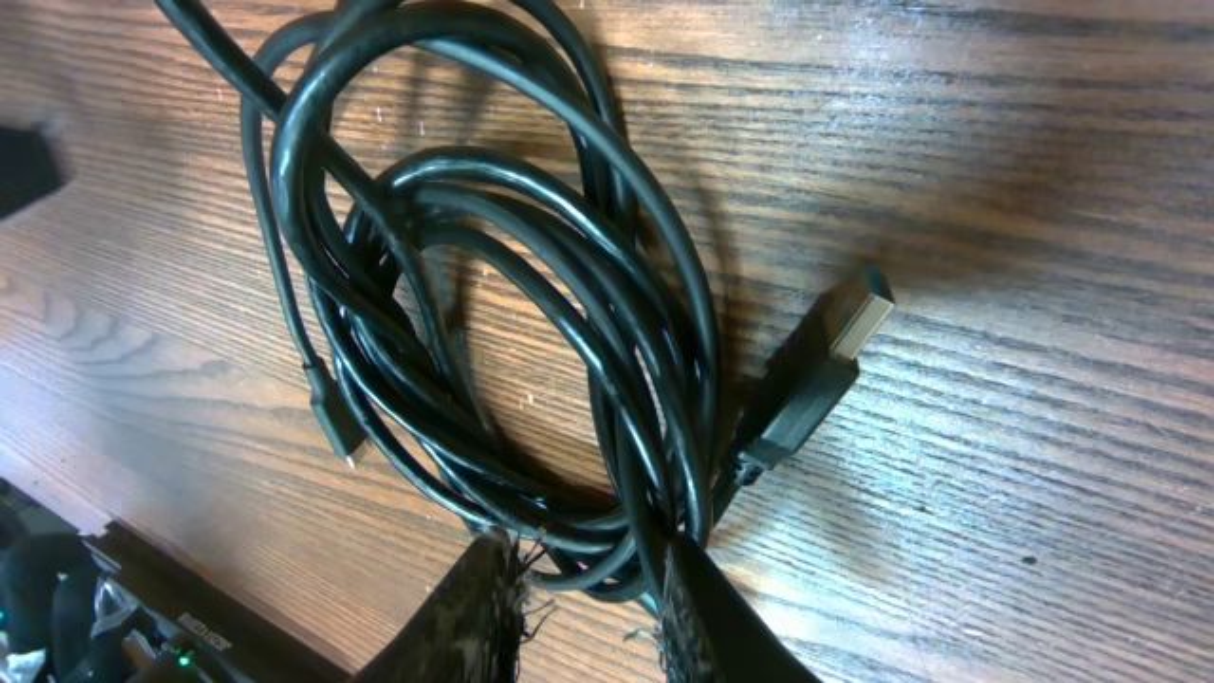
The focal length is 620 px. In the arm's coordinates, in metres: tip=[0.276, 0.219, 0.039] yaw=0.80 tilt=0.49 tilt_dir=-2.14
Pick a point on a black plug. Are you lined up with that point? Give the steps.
Black plug: pixel (810, 376)
Where the gripper would land: (660, 473)
Error right in the image ≈ 0.021 m
Error up in the image ≈ 0.020 m
Image right, in the arm's axes = (cos(yaw), sin(yaw)) = (cos(0.80), sin(0.80)) = (0.697, 0.717)
Image up, in the arm's axes = (-sin(yaw), cos(yaw)) = (-0.717, 0.697)
Move = error right * image right + error up * image up = 0.021 * (0.697, 0.717) + 0.020 * (-0.717, 0.697) = (0.000, 0.029) m
Goal = tip + move = (0.276, 0.219) + (0.000, 0.029) = (0.276, 0.248) m
Distance to move = sqrt(0.000^2 + 0.029^2) = 0.029 m
Lined up (within 0.02 m)? 0.029 >= 0.02, so no
